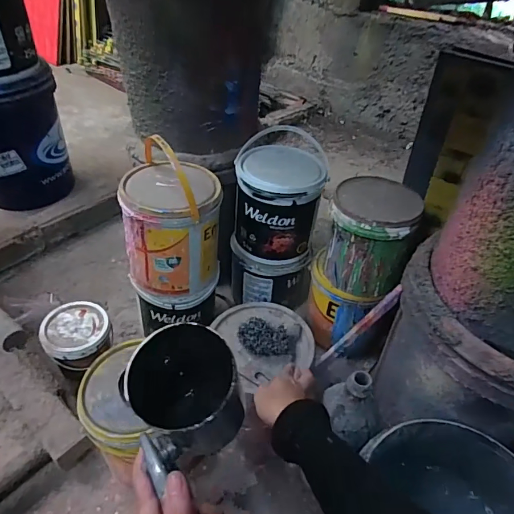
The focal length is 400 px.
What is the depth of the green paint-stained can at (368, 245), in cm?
76.8
